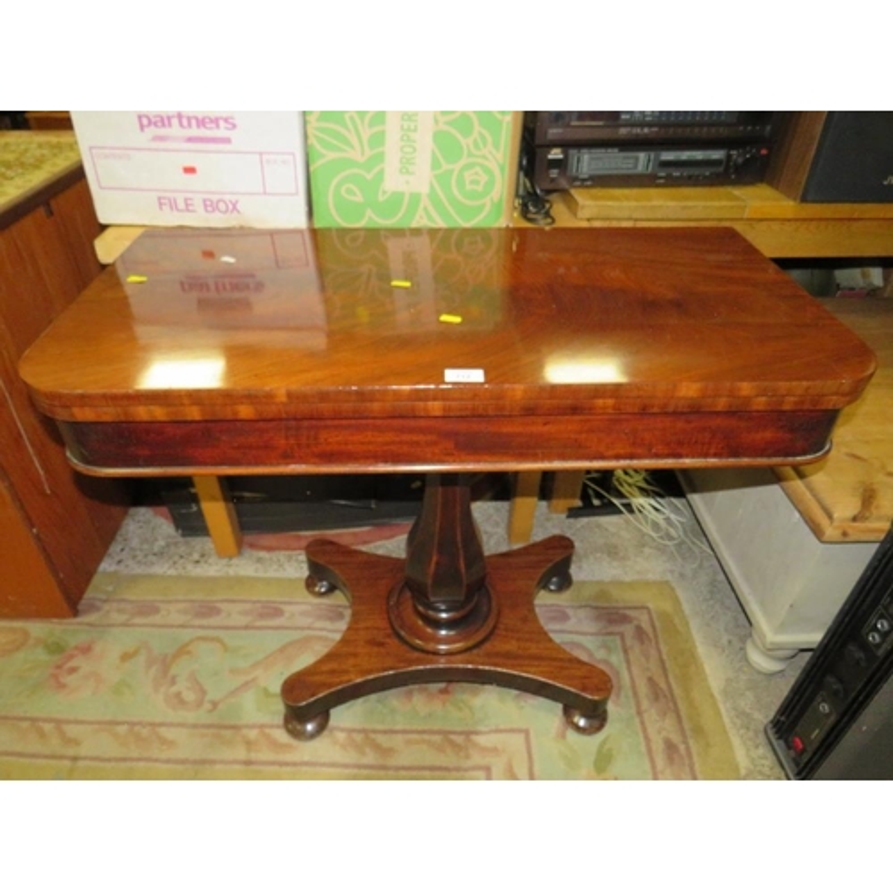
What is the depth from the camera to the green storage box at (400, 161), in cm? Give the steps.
Edges: (307, 168), (518, 168)
Actual size across the line of sight ≈ 32.1 cm
Size in the image = 518 - 307 = 211 px
Focal length ≈ 650 px
Depth = focal length × actual size / size in the image = 650 × 32.1 / 211 = 98.9 cm
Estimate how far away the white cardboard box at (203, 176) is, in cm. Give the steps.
Edges: (83, 166), (307, 169)
Actual size across the line of sight ≈ 33.5 cm
Size in the image = √((307 - 83)² + (169 - 166)²) = 224 px
Depth = focal length × actual size / size in the image = 650 × 33.5 / 224 = 97.2 cm
